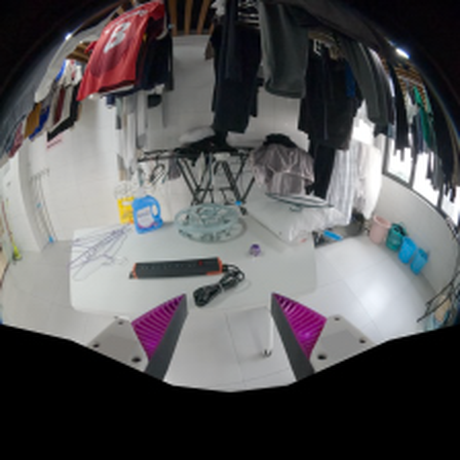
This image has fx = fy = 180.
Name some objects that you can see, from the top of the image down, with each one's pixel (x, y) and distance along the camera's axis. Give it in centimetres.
1. black folding rack: [183, 157]; 130.9 cm
2. black pants: [323, 157]; 145.4 cm
3. yellow detergent bottle: [124, 204]; 163.8 cm
4. blue detergent bottle: [146, 210]; 82.4 cm
5. pink bucket: [380, 226]; 198.1 cm
6. purple tape roll: [255, 249]; 71.5 cm
7. black power strip: [204, 265]; 61.6 cm

